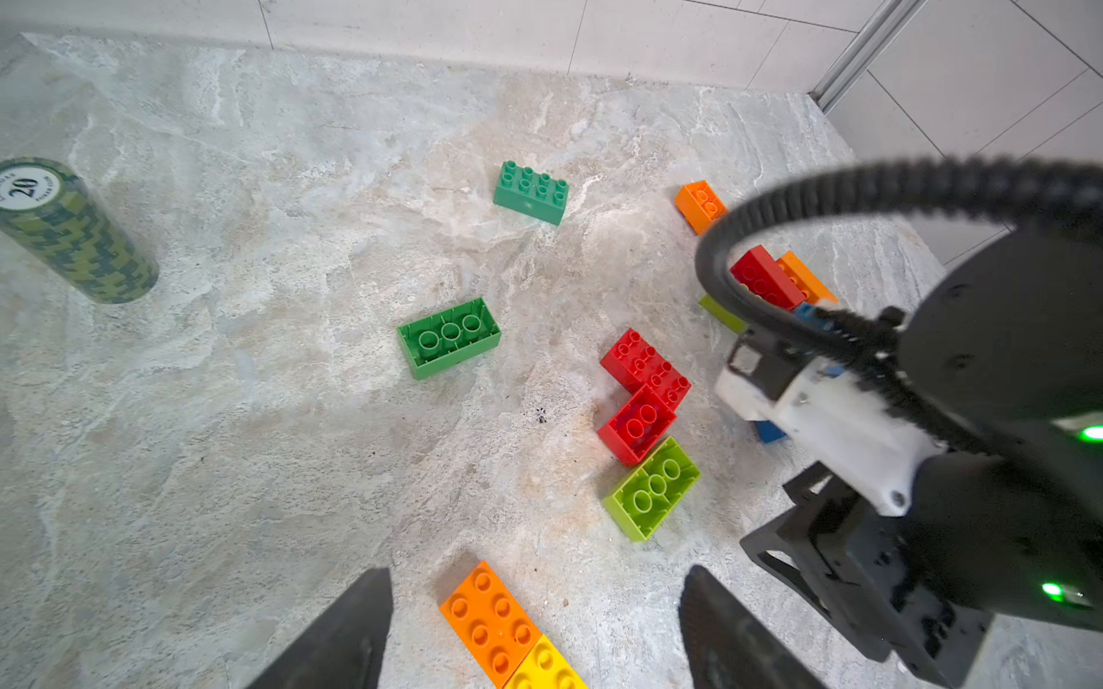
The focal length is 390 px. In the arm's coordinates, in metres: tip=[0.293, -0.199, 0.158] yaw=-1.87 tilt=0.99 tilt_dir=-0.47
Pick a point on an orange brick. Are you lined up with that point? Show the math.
Orange brick: at (496, 630)
Where the gripper would land if lowered vertically: (476, 583)
Gap right in the picture ≈ 0.012 m
Gap up in the picture ≈ -0.021 m
Picture right, in the arm's axes = (cos(yaw), sin(yaw)) = (cos(-1.87), sin(-1.87)) = (-0.295, -0.956)
Picture up, in the arm's axes = (-sin(yaw), cos(yaw)) = (0.956, -0.295)
Move = gap right × picture right + gap up × picture up = 0.012 × (-0.295, -0.956) + (-0.021) × (0.956, -0.295) = (-0.024, -0.005) m
New position = tip + move = (0.293, -0.199) + (-0.024, -0.005) = (0.269, -0.204) m
Length of the move = √((-0.024)² + (-0.005)²) = 0.025 m
Lined up (within 0.02 m)? 0.025 ≥ 0.02, so no
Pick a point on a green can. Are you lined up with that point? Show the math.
Green can: at (105, 268)
Where the gripper would land if lowered vertically: (476, 583)
Gap right in the picture ≈ -0.219 m
Gap up in the picture ≈ 0.147 m
Picture right, in the arm's axes = (cos(yaw), sin(yaw)) = (cos(-1.87), sin(-1.87)) = (-0.295, -0.956)
Picture up, in the arm's axes = (-sin(yaw), cos(yaw)) = (0.956, -0.295)
Move = gap right × picture right + gap up × picture up = -0.219 × (-0.295, -0.956) + 0.147 × (0.956, -0.295) = (0.205, 0.166) m
New position = tip + move = (0.293, -0.199) + (0.205, 0.166) = (0.498, -0.033) m
Length of the move = √(0.205² + 0.166²) = 0.264 m
Lined up (within 0.02 m)? 0.264 ≥ 0.02, so no
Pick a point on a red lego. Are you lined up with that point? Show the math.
Red lego: at (641, 422)
Where the gripper would land if lowered vertically: (476, 583)
Gap right in the picture ≈ 0.107 m
Gap up in the picture ≈ 0.091 m
Picture right, in the arm's axes = (cos(yaw), sin(yaw)) = (cos(-1.87), sin(-1.87)) = (-0.295, -0.956)
Picture up, in the arm's axes = (-sin(yaw), cos(yaw)) = (0.956, -0.295)
Move = gap right × picture right + gap up × picture up = 0.107 × (-0.295, -0.956) + 0.091 × (0.956, -0.295) = (0.055, -0.129) m
New position = tip + move = (0.293, -0.199) + (0.055, -0.129) = (0.348, -0.328) m
Length of the move = √(0.055² + (-0.129)²) = 0.140 m
Lined up (within 0.02 m)? 0.140 ≥ 0.02, so no
